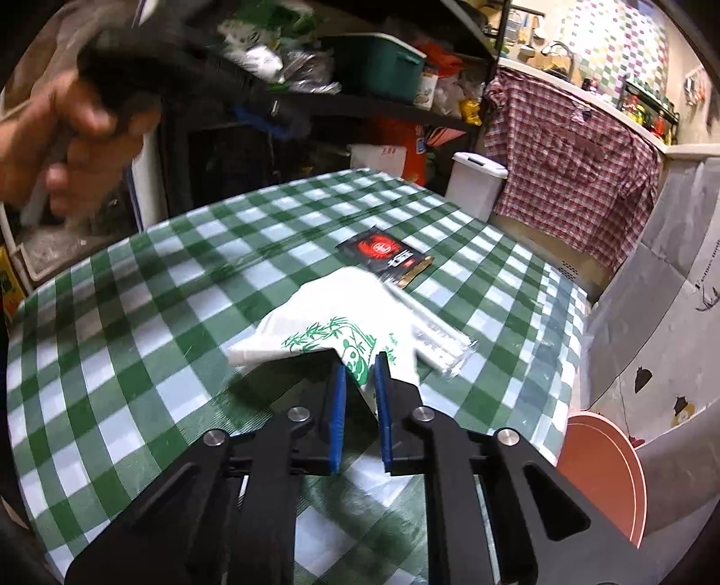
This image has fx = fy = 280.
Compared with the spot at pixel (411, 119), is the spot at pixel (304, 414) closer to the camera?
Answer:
Yes.
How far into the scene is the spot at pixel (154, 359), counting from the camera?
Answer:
6.1in.
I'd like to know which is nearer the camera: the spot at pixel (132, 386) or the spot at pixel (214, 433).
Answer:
The spot at pixel (214, 433).
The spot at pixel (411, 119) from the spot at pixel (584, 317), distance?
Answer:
23.0in.
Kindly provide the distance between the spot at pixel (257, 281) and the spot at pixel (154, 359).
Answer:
4.5in.
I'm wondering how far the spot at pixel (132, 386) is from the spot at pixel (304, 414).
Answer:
6.1in.
